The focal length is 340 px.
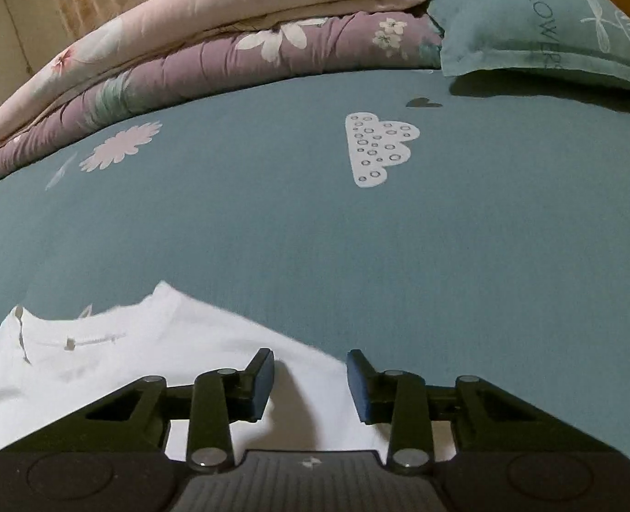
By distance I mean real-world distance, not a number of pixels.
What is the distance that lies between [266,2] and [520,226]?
49.7 centimetres

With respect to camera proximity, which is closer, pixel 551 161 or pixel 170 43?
pixel 551 161

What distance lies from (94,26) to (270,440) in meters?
2.54

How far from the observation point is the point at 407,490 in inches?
1.77

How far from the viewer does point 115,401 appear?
2.90 inches

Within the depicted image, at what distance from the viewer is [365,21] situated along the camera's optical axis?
431mm

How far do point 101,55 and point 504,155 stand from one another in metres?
0.67

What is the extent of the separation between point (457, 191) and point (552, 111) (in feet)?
0.77

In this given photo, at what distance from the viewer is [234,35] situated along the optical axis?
1.570 feet

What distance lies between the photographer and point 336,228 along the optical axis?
0.23m

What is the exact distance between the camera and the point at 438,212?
0.721 feet

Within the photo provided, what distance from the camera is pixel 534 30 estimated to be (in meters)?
0.29

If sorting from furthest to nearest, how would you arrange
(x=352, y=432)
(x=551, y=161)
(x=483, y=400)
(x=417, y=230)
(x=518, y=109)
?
(x=518, y=109)
(x=551, y=161)
(x=417, y=230)
(x=352, y=432)
(x=483, y=400)

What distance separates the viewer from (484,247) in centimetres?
19.1

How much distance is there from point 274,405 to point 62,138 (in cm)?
75.3

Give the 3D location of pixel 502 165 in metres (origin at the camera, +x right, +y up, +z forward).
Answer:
(0.155, 0.077, 0.246)

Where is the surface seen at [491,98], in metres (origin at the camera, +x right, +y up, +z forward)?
(0.213, 0.194, 0.342)

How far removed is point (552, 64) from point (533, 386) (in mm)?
409

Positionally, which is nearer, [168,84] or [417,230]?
[417,230]

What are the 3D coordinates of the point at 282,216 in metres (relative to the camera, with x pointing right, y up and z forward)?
(-0.023, 0.029, 0.243)

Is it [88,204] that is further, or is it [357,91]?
[357,91]

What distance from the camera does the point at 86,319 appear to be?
0.681 ft

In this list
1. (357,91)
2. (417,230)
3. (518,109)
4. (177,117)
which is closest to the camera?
(417,230)
